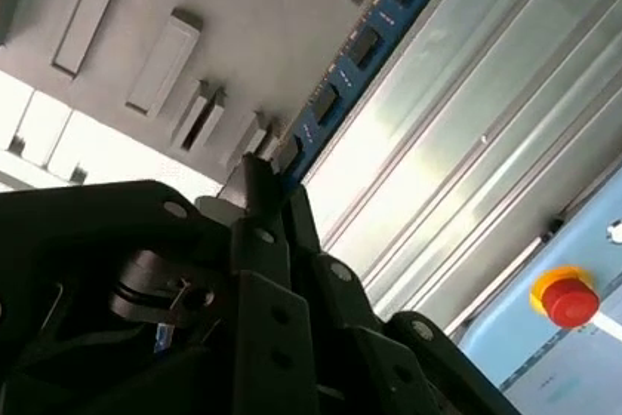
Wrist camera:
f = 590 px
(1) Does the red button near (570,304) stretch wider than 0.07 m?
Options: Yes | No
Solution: No
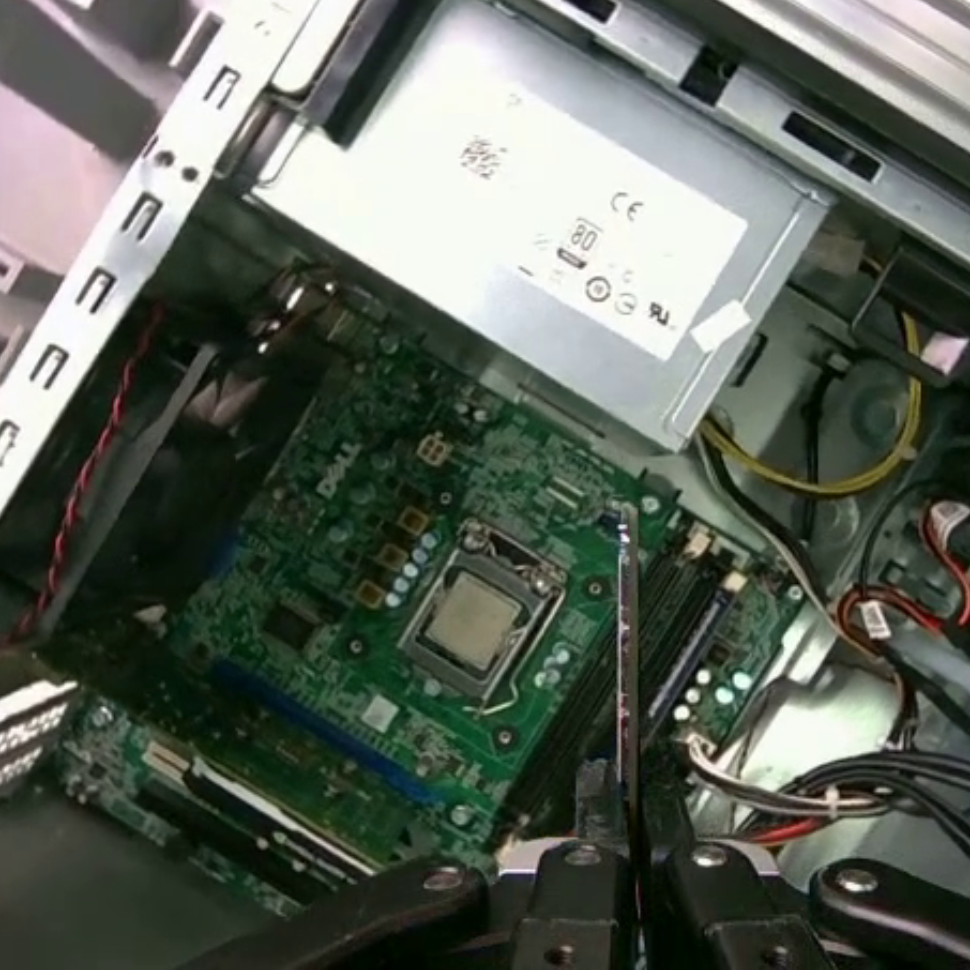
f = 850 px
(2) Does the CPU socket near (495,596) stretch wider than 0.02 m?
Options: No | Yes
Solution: Yes
